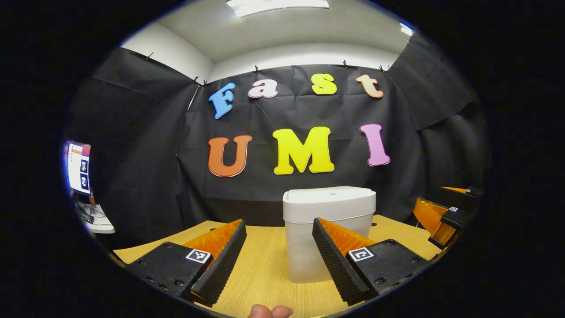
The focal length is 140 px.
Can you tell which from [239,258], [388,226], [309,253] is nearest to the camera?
[309,253]

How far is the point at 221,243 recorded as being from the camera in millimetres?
87

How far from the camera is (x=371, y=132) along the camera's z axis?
72.5 centimetres

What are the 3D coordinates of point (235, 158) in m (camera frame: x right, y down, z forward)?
(-0.266, -0.024, 0.809)

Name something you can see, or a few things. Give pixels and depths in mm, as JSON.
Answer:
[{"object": "garbage bin", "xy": [305, 244], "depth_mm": 213}, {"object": "wooden desktop", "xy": [265, 264], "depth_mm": 321}]

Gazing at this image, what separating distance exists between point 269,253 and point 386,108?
1.129m

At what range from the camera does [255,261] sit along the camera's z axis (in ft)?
1.105

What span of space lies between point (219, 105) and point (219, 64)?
3.876 feet

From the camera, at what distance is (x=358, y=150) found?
28.83 inches

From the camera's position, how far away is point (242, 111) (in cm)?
87.5

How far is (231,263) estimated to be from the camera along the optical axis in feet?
0.259

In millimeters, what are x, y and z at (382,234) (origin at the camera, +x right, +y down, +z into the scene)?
(421, 338, 392)

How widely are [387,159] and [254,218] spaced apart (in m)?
0.875

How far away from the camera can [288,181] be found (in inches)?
29.57

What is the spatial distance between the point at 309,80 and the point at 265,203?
0.971 m

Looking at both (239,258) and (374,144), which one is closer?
(239,258)

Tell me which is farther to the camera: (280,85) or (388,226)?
(280,85)

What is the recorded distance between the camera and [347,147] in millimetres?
749
